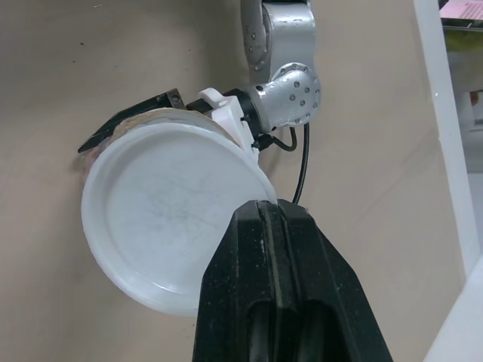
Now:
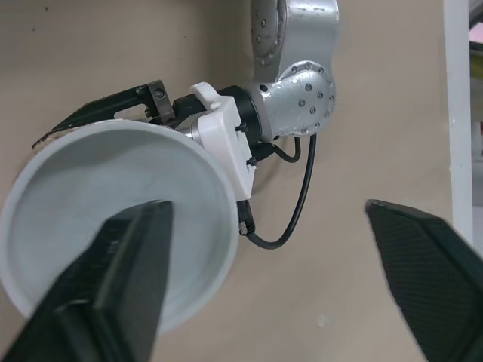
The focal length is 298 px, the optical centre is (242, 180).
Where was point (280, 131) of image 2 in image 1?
[277, 122]
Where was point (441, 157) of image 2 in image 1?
[428, 129]
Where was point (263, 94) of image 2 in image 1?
[260, 93]
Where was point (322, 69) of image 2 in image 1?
[307, 68]
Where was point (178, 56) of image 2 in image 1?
[185, 69]
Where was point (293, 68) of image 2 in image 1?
[281, 70]
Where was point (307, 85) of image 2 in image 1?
[295, 82]
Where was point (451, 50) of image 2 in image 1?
[426, 30]
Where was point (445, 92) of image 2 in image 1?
[425, 69]
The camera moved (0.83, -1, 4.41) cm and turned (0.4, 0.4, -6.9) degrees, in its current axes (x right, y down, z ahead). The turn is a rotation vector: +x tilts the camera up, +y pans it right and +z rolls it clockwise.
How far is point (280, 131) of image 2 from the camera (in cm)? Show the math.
In image 1: (277, 122)
Lens distortion: small
With the camera's turn undone = (277, 122) rotated by (-0.4, -0.4, 6.9) degrees = (281, 129)
Shift in y = 129 - 131 = -2 px, too small to triangulate
Depth by eye ≈ 21.3 cm
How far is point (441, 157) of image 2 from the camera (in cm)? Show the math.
In image 1: (428, 129)
Lens distortion: small
With the camera's turn undone = (428, 129) rotated by (-0.4, -0.4, 6.9) degrees = (430, 154)
Shift in x = 430 - 441 = -11 px
Pixels from centre = 430 - 242 = 188 px
Depth = (focal length · move right - pixels from centre · move ahead) / shift = (298 · 0.83 - 188 · 4.41) / (-11) = (247.34 - 829.08) / (-11) = -581.74 / (-11) = 52.9 cm
